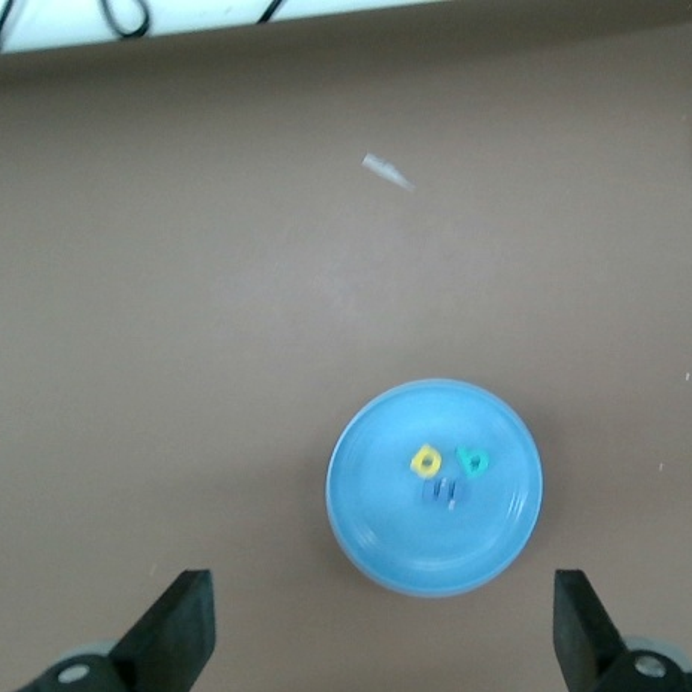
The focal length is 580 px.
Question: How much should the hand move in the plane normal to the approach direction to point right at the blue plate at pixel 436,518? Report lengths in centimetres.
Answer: right by 2.3; down by 11.6

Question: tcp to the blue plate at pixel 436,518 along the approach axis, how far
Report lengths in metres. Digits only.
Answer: 0.374

